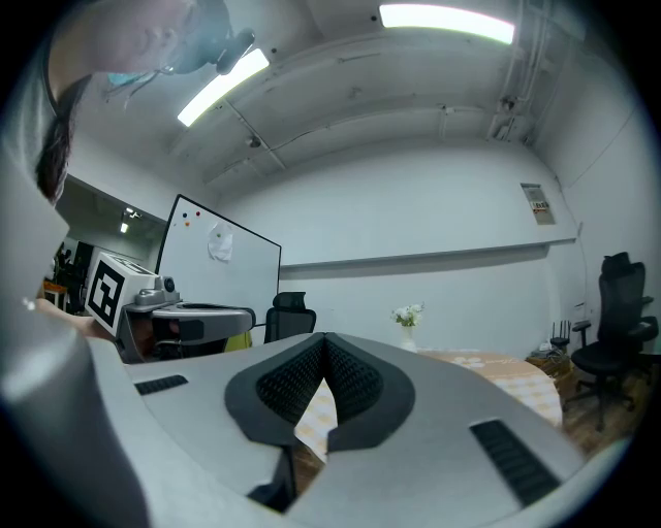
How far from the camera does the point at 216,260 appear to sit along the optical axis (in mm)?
1002

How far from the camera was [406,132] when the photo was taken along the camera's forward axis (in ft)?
5.09

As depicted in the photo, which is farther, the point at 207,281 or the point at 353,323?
the point at 353,323

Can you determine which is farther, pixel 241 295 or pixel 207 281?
pixel 241 295

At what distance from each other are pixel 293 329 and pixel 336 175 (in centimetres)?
178.2

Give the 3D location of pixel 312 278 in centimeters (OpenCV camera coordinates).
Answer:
(-20.5, 21.2, 176.2)

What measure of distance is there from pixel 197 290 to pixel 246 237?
0.61m

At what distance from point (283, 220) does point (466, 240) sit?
2.03 metres

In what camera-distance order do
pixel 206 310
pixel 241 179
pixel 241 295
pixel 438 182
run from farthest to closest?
pixel 241 179 → pixel 438 182 → pixel 241 295 → pixel 206 310

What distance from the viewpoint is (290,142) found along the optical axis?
1783mm

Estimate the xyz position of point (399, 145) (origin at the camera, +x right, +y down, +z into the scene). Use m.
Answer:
(0.877, -1.464, 1.627)

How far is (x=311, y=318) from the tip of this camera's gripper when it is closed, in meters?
1.15

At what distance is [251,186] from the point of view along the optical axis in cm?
234.3

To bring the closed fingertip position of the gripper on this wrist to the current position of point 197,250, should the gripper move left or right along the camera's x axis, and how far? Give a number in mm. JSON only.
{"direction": "left", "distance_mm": 894}

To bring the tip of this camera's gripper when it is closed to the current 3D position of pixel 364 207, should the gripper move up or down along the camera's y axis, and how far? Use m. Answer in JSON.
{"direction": "up", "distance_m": 0.617}

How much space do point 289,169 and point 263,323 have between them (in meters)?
2.12

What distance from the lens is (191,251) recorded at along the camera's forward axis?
2.720ft

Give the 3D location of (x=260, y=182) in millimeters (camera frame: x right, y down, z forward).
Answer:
(-1143, -1294, 2281)

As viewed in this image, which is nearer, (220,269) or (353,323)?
(220,269)

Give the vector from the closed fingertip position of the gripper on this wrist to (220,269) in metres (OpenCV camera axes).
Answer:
(-0.819, 0.016, 0.924)

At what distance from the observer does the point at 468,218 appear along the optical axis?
47.55 inches

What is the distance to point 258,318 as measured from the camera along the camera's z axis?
1354mm

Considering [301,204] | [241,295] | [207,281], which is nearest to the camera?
[207,281]

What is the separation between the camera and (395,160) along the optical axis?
1.60 metres

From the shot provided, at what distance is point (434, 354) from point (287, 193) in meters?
2.29

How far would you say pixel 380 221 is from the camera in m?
1.50

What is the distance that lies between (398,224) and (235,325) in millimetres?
1564
